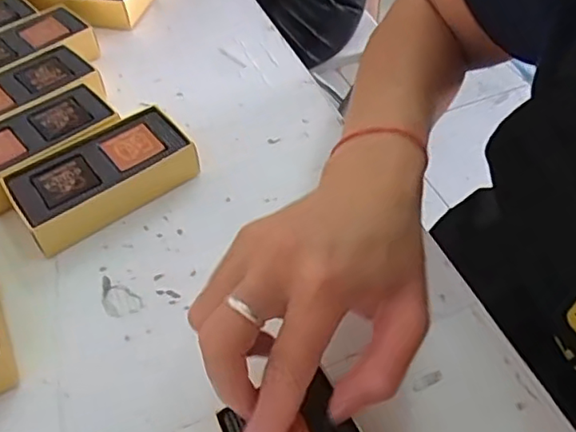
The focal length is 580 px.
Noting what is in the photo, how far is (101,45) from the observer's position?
0.519 meters

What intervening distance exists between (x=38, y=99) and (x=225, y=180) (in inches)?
6.09

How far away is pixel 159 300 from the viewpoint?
1.148 feet

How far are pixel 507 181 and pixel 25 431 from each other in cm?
29.9

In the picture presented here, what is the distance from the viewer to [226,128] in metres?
0.445

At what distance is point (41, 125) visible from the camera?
16.09 inches

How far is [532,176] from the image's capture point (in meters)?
0.328

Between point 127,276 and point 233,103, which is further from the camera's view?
point 233,103

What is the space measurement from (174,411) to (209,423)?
1.9cm

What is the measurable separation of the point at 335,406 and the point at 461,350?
9.5 cm

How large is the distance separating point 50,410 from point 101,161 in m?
0.155

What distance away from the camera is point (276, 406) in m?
0.244

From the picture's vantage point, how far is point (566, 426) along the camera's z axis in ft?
0.979

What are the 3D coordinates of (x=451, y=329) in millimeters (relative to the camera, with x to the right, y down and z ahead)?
(90, 61, 331)

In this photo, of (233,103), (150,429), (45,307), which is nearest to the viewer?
(150,429)

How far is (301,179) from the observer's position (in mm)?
409

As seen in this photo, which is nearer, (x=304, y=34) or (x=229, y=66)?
(x=229, y=66)

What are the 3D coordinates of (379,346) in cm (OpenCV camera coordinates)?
(3.9, 5.5, 25.9)

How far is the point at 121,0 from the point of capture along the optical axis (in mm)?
526

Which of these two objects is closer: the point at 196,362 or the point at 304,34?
the point at 196,362

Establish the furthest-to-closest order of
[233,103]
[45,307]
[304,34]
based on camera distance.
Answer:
[304,34], [233,103], [45,307]

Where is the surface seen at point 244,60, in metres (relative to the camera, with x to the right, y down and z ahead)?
(-0.038, -0.138, 0.502)
